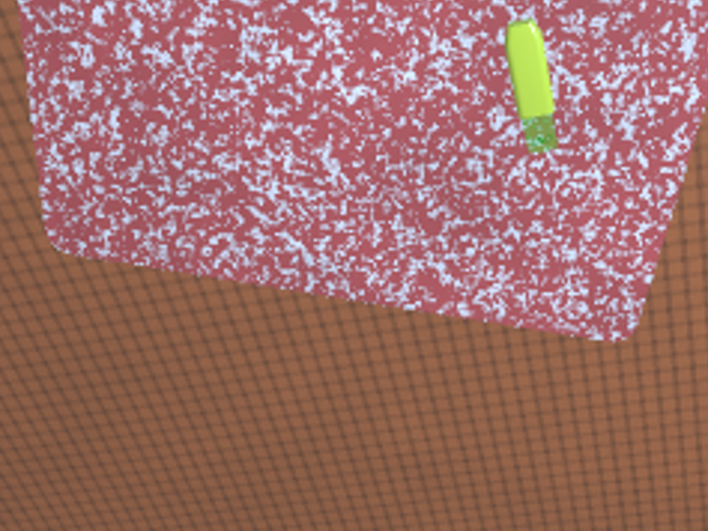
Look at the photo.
- Depth check: which is nearer the camera, the spot at [670, 478] or the plug at [530, 85]? Use a full sentence.
- For the spot at [670, 478] versus the plug at [530, 85], closer to the camera is the plug at [530, 85].
- Estimate the real-world distance between the plug at [530, 85] and the spot at [312, 499]. A rough figure will do. Use a full sentence.
- The plug at [530, 85] and the spot at [312, 499] are 0.26 m apart.
- How far back from the lens is the spot at [109, 234]? A rough figure will do. Use a full sentence.
- From the viewpoint of this photo, the spot at [109, 234] is 0.37 m away.
- How far does the spot at [312, 499] lie from the point of view of this shot? A rough figure will do. Use a full sentence.
- The spot at [312, 499] sits 0.44 m from the camera.
- whether the spot at [288, 481] is farther from the viewer than the spot at [563, 192]
- Yes.
- The spot at [359, 240] is how far from the camera? A rough figure will do. Use a full sentence.
- From the lens, the spot at [359, 240] is about 0.35 m away.
- How far into the scene is the spot at [31, 416], counting from the camera? A rough figure will do. Use a full sentence.
- The distance from the camera to the spot at [31, 416] is 0.44 m.
